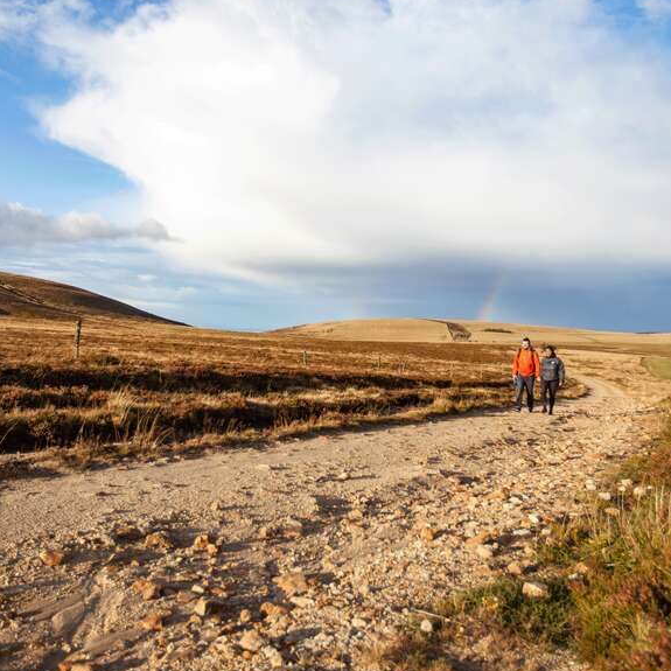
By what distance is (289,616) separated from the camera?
4948mm

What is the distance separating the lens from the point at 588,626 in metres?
4.57

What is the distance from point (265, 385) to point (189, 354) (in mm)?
21532

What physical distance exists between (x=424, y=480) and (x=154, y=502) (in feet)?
15.1

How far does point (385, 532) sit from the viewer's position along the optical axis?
7.10 m

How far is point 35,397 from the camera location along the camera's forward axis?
14.6 meters

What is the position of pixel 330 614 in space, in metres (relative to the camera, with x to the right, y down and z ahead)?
(-0.04, 2.46, 4.97)

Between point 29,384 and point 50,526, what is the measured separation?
1182 cm

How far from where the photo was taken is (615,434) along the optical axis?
631 inches

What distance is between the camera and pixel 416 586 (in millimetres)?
5555

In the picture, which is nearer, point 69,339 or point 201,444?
point 201,444

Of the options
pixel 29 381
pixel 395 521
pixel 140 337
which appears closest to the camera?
pixel 395 521

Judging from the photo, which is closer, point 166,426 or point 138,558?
point 138,558

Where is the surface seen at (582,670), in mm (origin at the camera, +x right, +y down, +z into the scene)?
(1841, 2490, 4174)

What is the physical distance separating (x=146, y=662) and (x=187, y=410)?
35.5ft

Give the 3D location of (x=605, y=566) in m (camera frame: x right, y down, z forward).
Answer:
(2.79, 2.39, 5.77)

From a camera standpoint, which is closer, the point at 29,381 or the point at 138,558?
the point at 138,558

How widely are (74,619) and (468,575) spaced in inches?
147

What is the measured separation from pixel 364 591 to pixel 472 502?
11.5ft

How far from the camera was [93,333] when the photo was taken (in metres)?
73.4

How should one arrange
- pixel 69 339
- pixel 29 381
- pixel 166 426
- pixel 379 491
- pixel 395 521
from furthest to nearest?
pixel 69 339
pixel 29 381
pixel 166 426
pixel 379 491
pixel 395 521

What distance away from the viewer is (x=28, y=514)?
711 centimetres

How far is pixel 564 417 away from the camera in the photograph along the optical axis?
20.1m
